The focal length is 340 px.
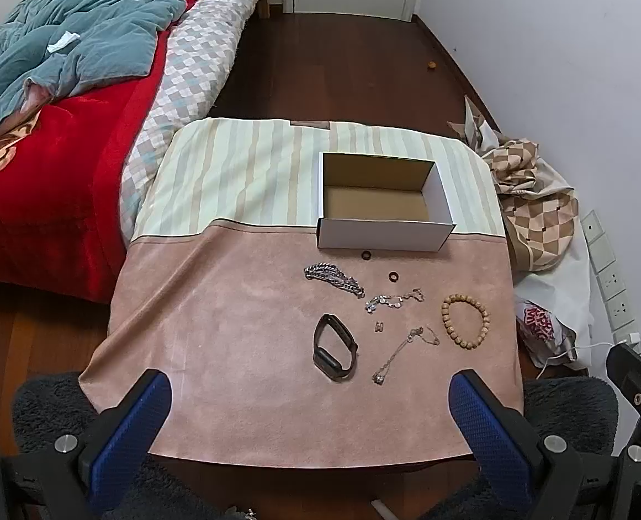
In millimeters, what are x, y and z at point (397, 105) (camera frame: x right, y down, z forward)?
(353, -703, 1394)

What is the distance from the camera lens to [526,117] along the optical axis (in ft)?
3.432

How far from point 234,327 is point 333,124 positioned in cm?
41.1

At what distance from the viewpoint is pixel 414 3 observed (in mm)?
1857

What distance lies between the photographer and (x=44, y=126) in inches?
20.31

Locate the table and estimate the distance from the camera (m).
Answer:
(217, 318), 0.406 m

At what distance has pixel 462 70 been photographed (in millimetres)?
1492

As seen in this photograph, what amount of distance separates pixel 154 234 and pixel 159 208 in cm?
4.7

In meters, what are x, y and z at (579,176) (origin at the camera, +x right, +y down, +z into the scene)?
(0.813, -0.270, 0.810)

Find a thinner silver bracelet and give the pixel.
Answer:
(393, 300)

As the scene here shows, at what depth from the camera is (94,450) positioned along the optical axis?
6.1 centimetres

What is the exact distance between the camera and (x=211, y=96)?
0.687 meters

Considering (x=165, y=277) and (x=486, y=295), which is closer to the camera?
(x=165, y=277)

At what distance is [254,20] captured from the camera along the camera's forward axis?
6.033 feet

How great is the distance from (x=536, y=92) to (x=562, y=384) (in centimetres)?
109.5

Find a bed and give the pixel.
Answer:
[2,164]

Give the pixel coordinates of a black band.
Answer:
(333, 347)

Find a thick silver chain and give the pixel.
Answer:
(333, 279)

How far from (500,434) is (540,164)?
1110 mm

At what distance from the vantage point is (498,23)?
106.6 centimetres

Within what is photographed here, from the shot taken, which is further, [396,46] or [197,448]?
[396,46]

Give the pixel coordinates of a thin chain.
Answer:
(380,378)

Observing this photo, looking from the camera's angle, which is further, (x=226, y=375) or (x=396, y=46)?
(x=396, y=46)
